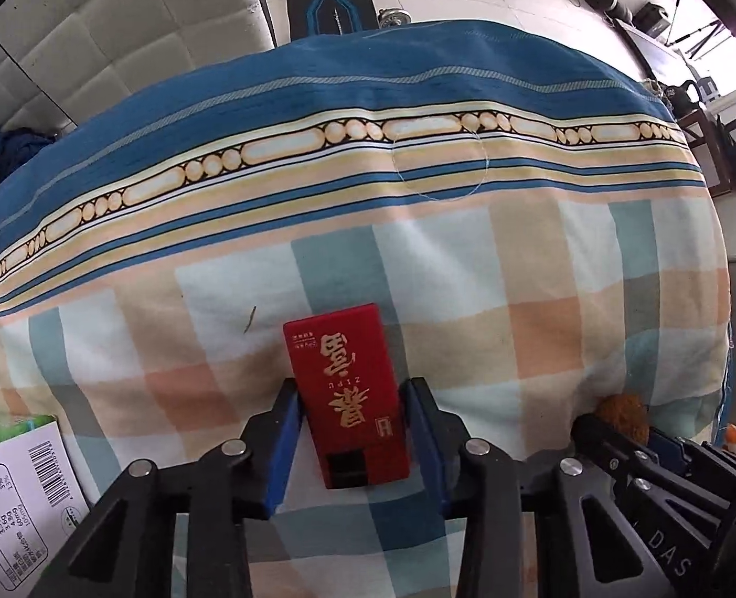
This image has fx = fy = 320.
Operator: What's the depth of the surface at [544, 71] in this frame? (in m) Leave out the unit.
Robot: 0.105
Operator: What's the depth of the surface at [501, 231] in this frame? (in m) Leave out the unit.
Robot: 0.103
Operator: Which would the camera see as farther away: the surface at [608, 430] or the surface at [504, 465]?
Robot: surface at [608, 430]
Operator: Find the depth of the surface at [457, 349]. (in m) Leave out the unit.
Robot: 0.105
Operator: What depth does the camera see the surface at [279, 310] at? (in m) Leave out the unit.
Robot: 0.102
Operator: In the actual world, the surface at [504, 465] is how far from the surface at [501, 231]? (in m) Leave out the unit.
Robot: 0.075
